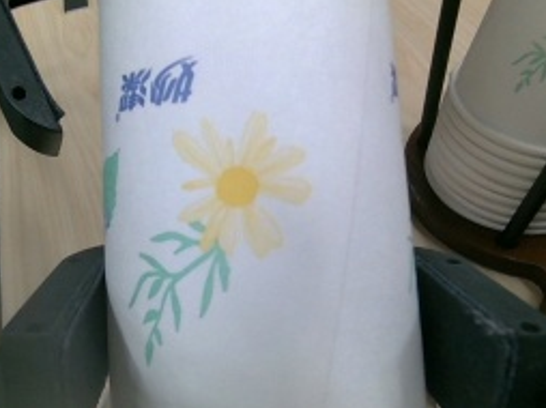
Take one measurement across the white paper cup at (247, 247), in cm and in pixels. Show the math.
True size ~ 4.3 cm
Edges: (105, 248), (410, 247)
Apparent size = sqrt((410 - 105)**2 + (248 - 247)**2) = 305 px
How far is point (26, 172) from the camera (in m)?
0.273
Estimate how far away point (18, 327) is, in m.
0.062
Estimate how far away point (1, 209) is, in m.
0.257
